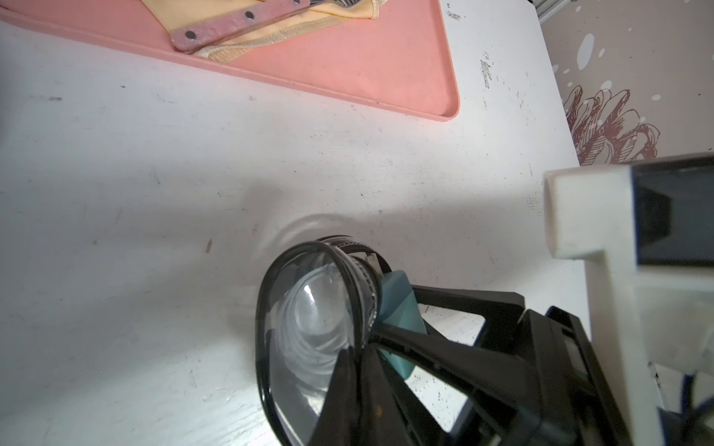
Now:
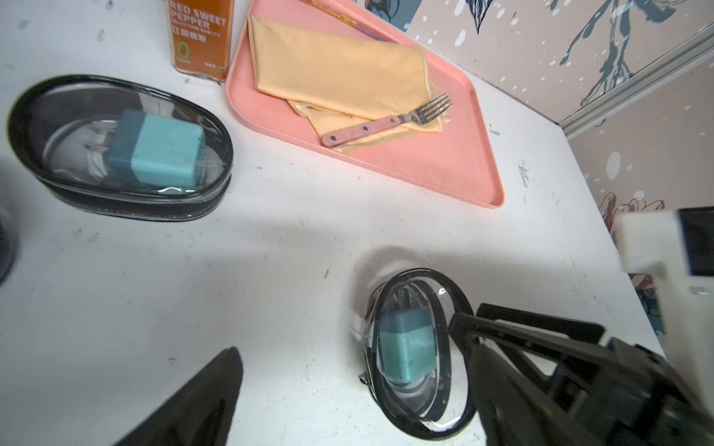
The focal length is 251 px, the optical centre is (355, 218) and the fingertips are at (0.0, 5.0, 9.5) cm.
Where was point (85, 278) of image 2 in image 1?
out of view
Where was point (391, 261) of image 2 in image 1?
[308, 212]
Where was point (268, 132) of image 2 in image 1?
[63, 32]
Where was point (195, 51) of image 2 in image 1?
out of view
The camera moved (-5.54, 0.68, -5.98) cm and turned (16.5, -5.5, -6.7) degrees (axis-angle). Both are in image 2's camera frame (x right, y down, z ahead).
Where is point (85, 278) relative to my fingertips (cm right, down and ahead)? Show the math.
In image 1: out of view, so can't triangulate
Estimated depth: about 14.5 cm
Right of the camera: about -15.6 cm
Down from the camera: about 3.3 cm
Offset = (right, down, depth) - fingertips = (-15.6, 3.3, 14.5) - (0.0, 5.0, 9.5) = (-15.6, -1.7, 5.0) cm
Would closing now pinch that exact spot? no
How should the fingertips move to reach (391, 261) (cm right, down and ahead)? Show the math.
In image 1: (308, 212)
Lens distortion: small
Corrected for the turn = (308, 212) rotated by (-16.5, 5.5, 6.7) degrees = (328, 281)
Parallax in x = 328 - 391 = -63 px
Pixels from centre = 328 - 355 = -27 px
Depth = (focal length * move right - pixels from centre * move ahead) / parallax = (251 * (-5.54) - (-27) * (-5.98)) / (-63) = (-1390.54 - 161.46) / (-63) = -1552 / (-63) = 24.6 cm
Right of the camera: about 3.5 cm
Down from the camera: about 4.0 cm
Offset = (right, down, depth) - fingertips = (3.5, 4.0, 24.6) - (0.0, 5.0, 9.5) = (3.5, -1.0, 15.1) cm
Would closing now pinch that exact spot? no
